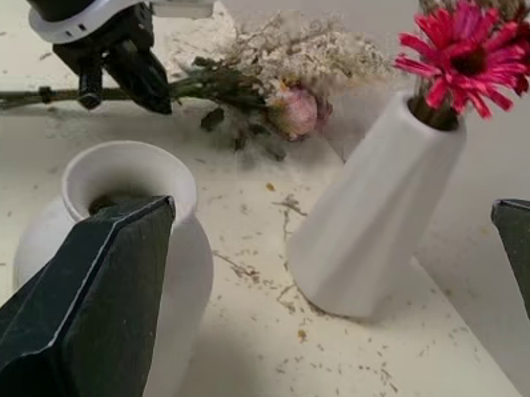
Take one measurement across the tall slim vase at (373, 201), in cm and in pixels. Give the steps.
Real size: about 6.2 cm
Endpoints: (339, 177), (421, 236)
Apparent size = sqrt((421 - 339)^2 + (236 - 177)^2) = 101 px
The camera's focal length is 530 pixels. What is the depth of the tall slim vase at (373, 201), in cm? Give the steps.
Depth = focal length * real size / apparent size = 530 * 6.2 / 101 = 32.5 cm
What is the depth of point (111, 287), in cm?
7.0
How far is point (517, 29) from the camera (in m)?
0.245
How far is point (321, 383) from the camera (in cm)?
30.9
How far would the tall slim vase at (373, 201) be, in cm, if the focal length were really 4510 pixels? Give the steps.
Depth = focal length * real size / apparent size = 4510 * 6.2 / 101 = 276.9 cm
